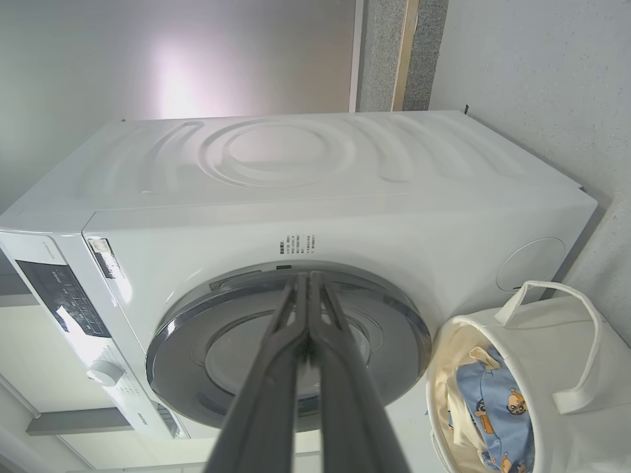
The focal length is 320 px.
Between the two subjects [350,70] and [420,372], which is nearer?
[420,372]

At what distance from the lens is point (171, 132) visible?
64.6 cm

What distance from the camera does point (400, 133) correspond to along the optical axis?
65.6cm

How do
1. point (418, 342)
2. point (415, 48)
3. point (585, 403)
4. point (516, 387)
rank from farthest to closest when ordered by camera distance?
point (415, 48), point (418, 342), point (516, 387), point (585, 403)

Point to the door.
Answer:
[242, 352]

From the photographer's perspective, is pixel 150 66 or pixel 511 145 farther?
pixel 150 66

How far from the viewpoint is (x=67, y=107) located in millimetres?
1113

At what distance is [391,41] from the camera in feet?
3.12

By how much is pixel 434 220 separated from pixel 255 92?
102.4cm

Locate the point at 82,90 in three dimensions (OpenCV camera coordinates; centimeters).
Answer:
(-82.2, -51.6, 109.5)

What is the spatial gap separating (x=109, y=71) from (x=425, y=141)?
1.10 metres

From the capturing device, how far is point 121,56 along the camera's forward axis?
42.10 inches

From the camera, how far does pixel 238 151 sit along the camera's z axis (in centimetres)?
57.5

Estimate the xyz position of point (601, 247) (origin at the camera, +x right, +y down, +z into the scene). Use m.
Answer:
(0.437, 0.018, 0.490)

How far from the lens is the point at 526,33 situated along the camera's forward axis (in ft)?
1.98

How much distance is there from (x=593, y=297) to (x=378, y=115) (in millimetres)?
537

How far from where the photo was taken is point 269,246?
432 mm

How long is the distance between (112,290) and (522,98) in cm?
79.5
